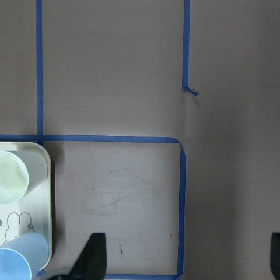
tcp to the pale green cup at pixel (5,178) along the approach axis, how far
A. 0.287 m B. 0.146 m
Answer: A. 0.287 m
Looking at the image, how far left or right of the fingertips is the pale green cup at pixel (5,178)?
A. left 0.290 m B. right 0.290 m
Answer: A. left 0.290 m
Determine the vertical component, in the gripper camera image, of the blue cup at pixel (11,269)'s offset from the gripper's pointing line.
A. up 0.179 m B. down 0.179 m
Answer: B. down 0.179 m
From the jaws, how far left or right is the blue cup at pixel (11,269)?
A. left 0.270 m B. right 0.270 m
Answer: A. left 0.270 m
